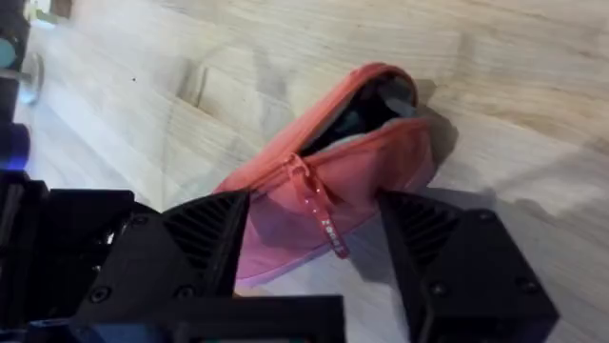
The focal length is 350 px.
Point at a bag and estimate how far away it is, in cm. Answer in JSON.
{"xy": [352, 151], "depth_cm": 18.8}
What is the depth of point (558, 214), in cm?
19.6
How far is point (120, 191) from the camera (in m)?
0.253
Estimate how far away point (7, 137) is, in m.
0.670
